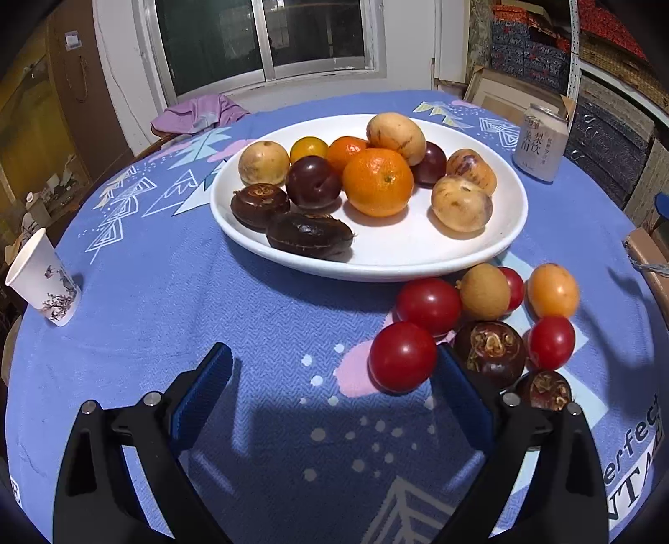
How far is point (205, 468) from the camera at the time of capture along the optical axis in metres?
0.089

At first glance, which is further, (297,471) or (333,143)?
(333,143)

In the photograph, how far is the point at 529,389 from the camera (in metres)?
0.082

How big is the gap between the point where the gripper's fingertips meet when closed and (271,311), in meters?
0.039

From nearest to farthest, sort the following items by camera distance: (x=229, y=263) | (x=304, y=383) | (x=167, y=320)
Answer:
(x=304, y=383)
(x=167, y=320)
(x=229, y=263)

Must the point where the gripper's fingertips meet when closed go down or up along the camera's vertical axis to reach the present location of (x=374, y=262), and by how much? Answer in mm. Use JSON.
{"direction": "up", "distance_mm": 43}

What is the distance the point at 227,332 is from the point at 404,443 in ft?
0.365

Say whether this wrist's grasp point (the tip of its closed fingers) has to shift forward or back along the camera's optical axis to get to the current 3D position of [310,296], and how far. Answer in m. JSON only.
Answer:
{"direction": "forward", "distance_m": 0.019}

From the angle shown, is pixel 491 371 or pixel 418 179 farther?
pixel 418 179

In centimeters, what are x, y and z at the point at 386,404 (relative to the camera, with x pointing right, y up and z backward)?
(2.6, -6.0, -10.8)

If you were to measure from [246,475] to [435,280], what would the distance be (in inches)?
5.12

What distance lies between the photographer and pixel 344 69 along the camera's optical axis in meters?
1.040

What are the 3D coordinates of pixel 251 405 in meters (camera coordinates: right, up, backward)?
(-0.039, -0.064, -0.111)

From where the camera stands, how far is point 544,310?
4.39 inches

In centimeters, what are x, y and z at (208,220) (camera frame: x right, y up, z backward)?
(-11.0, 5.0, -21.0)

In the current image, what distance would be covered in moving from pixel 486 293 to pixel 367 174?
0.316 feet

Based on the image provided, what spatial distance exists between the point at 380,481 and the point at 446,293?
92mm

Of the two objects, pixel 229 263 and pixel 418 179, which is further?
pixel 418 179

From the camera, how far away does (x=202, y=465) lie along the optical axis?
0.294 feet

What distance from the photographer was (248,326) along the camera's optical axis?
0.140m

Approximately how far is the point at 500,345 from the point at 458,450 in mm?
53

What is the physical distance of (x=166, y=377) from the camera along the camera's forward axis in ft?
0.398

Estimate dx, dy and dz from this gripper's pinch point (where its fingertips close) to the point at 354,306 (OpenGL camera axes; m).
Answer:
(0.013, 0.018, -0.012)

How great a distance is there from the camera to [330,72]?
1.013 meters

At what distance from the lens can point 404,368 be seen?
0.313ft

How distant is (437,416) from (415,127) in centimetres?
17.8

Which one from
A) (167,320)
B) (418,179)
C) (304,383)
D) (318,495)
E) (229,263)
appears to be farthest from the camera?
(418,179)
